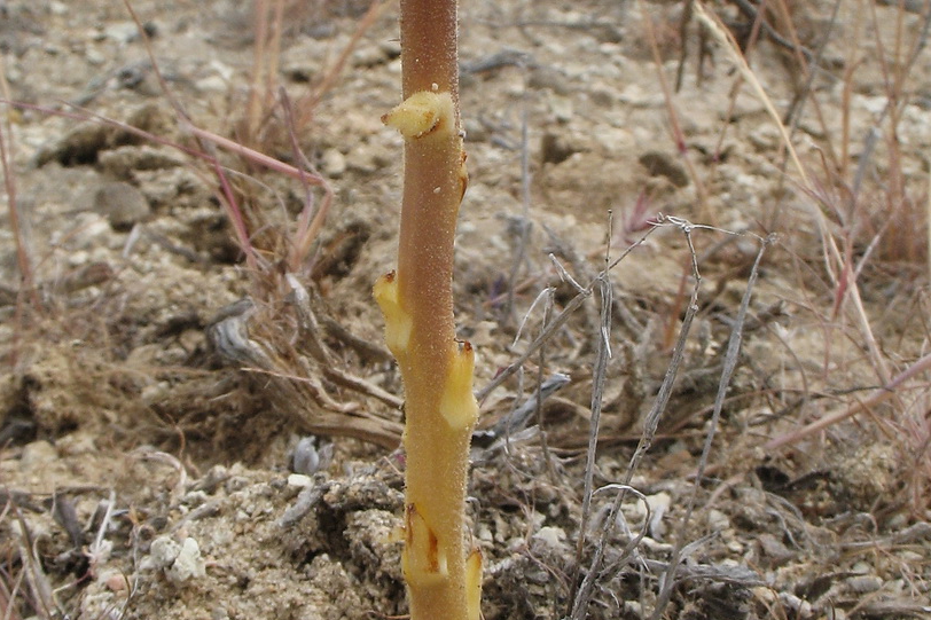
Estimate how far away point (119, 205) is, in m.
0.501
